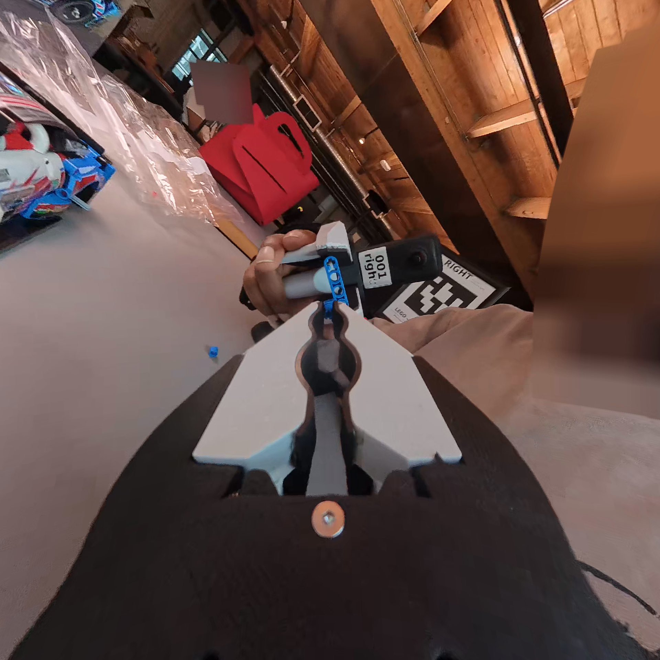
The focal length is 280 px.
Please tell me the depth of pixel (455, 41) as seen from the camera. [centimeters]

309.1

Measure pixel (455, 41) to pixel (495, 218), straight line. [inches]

84.3

